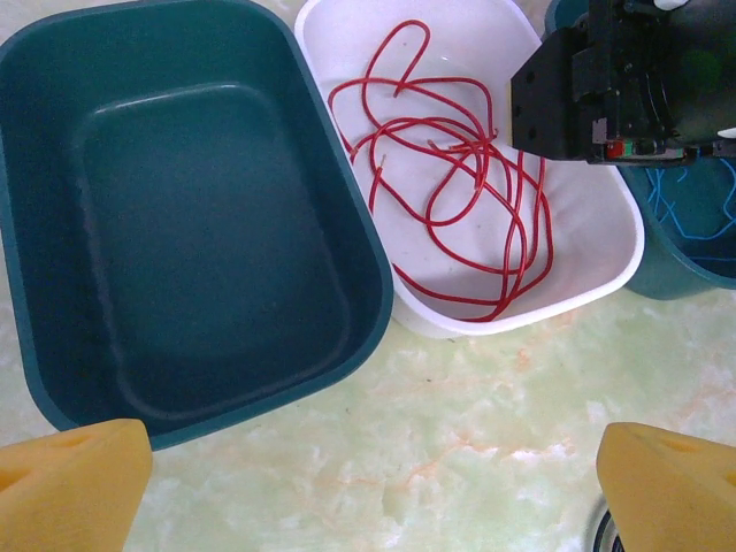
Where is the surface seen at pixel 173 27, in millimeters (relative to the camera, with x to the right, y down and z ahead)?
(-120, -153, 275)

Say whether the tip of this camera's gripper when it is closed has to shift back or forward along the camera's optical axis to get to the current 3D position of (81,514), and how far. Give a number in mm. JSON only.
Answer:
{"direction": "back", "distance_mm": 21}

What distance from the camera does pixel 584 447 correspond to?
0.909 ft

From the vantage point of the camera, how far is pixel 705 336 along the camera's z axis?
31.9cm

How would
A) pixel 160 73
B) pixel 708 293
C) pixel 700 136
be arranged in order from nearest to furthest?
pixel 700 136 < pixel 160 73 < pixel 708 293

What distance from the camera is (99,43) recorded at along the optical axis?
0.266 meters

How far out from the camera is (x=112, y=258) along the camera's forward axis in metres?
0.268

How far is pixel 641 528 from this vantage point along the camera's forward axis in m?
0.081

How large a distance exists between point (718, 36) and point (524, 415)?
0.693 feet

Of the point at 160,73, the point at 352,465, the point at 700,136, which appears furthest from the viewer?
the point at 160,73

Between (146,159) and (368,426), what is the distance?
0.726 feet

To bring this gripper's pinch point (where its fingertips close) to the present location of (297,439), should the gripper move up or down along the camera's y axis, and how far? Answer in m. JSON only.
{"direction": "down", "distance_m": 0.062}

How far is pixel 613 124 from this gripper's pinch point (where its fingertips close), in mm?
151

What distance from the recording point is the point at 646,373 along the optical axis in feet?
0.990

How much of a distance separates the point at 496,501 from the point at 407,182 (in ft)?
0.694

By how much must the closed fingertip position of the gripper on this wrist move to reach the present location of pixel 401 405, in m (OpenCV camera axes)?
(0.019, 0.047, 0.174)

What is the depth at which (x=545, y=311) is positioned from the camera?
0.762 feet

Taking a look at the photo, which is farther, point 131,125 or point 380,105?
point 380,105

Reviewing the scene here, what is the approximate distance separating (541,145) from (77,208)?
0.871 feet

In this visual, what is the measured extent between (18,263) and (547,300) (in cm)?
28.6

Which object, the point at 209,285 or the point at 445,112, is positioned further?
the point at 445,112

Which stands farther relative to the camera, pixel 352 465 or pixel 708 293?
pixel 708 293

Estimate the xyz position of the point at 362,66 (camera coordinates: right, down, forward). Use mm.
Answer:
(-4, -161, 345)

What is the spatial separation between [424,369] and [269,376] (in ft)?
0.307

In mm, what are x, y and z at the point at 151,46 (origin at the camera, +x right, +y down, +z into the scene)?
(-136, -143, 280)

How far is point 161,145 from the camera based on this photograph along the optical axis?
0.982ft

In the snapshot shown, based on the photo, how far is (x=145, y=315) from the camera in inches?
10.22
